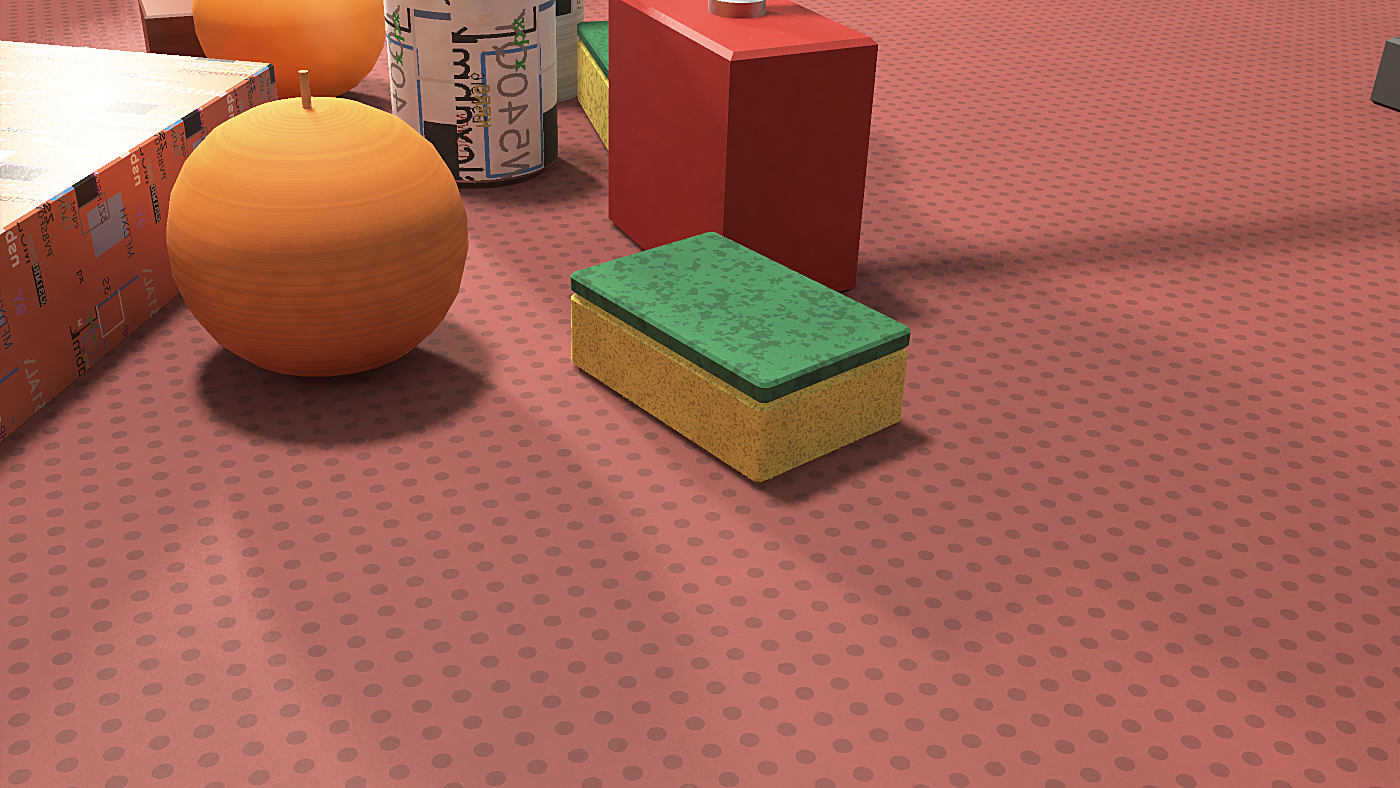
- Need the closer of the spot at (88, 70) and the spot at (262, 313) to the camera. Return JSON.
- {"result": "spot at (262, 313)"}
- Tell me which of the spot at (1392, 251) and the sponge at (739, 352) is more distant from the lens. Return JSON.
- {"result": "spot at (1392, 251)"}
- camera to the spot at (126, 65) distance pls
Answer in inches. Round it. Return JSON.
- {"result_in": 19}
